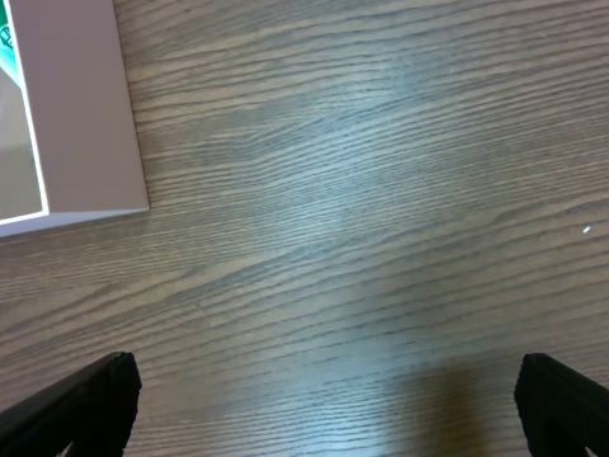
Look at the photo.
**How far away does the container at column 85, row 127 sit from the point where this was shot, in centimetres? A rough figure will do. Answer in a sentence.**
The estimated depth of the container at column 85, row 127 from the camera is 26 centimetres.

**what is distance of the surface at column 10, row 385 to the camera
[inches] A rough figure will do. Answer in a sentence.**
The surface at column 10, row 385 has a depth from the camera of 14 inches.

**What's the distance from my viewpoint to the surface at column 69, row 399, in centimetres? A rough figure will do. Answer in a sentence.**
The surface at column 69, row 399 sits 7 centimetres from the camera.

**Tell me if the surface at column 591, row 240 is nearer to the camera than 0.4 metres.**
Yes.

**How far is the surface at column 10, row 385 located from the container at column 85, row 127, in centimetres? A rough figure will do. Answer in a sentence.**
The surface at column 10, row 385 and the container at column 85, row 127 sit about 24 centimetres from each other.

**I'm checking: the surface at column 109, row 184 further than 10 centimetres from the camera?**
Yes.

